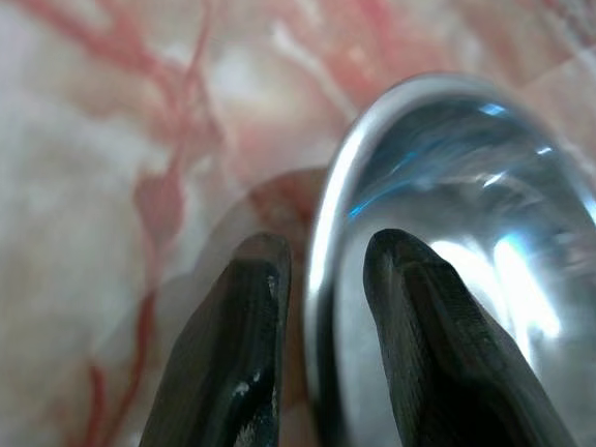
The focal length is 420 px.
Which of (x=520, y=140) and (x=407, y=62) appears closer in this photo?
(x=520, y=140)

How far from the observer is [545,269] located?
0.18m

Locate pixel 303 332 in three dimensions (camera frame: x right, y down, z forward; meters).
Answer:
(0.001, 0.024, 0.092)

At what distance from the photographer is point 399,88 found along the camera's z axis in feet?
0.45

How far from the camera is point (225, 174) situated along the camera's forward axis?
0.13m

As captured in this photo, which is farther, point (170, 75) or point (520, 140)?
point (520, 140)

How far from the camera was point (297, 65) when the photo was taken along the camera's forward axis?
6.44 inches

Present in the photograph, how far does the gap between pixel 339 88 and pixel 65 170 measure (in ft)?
0.36

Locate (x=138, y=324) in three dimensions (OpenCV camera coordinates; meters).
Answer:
(-0.039, 0.025, 0.103)

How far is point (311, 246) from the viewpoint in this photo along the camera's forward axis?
9.9cm

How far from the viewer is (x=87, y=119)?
0.367 feet

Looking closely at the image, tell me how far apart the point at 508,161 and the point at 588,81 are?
10.78 inches

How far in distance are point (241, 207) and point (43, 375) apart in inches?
2.60

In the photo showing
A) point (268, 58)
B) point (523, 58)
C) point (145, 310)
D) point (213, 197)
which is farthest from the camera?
point (523, 58)

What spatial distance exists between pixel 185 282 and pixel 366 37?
0.479ft

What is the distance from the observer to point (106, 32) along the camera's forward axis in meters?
0.12

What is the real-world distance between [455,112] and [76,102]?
0.12 metres

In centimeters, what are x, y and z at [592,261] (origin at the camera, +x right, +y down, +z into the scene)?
(12.4, 1.6, 17.6)

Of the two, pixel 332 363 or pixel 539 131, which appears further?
pixel 539 131

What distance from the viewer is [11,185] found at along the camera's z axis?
9.7 centimetres

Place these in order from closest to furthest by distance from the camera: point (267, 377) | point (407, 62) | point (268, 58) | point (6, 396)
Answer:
point (267, 377) → point (6, 396) → point (268, 58) → point (407, 62)

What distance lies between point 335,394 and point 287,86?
112 millimetres

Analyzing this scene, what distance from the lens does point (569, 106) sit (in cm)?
31.7
